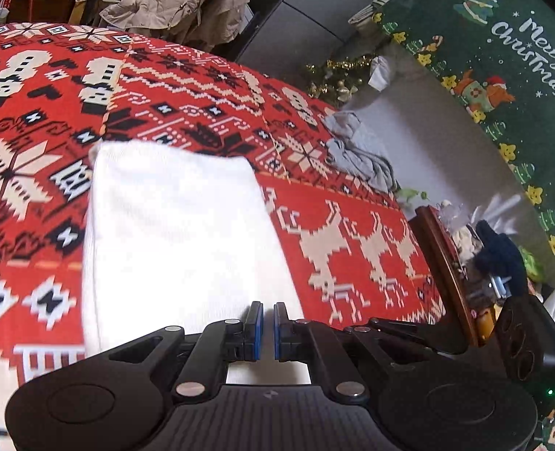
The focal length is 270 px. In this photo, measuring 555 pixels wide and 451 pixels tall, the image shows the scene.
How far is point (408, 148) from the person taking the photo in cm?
115.7

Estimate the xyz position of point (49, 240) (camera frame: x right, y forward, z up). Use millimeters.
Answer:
(-155, 136, -7)

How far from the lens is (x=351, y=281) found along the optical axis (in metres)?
0.30

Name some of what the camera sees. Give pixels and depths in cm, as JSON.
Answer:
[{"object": "red patterned bed cover", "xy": [363, 247], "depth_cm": 35.9}]

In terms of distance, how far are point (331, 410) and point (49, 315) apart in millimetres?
166

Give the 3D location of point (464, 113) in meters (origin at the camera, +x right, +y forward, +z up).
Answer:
(0.814, 0.901, 0.505)

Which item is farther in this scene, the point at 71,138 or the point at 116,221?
the point at 71,138

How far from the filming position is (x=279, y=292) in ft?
0.57

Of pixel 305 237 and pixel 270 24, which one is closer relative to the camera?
pixel 305 237

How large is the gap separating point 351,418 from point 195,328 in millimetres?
102

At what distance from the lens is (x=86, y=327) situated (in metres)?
0.12

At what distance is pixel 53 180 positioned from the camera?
157 mm

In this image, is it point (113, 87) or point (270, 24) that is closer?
point (113, 87)

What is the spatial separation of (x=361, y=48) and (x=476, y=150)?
891 mm

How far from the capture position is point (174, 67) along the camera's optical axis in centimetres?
34.3

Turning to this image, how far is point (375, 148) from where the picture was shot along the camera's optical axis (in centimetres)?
48.0

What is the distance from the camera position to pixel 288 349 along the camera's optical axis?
10.0 cm
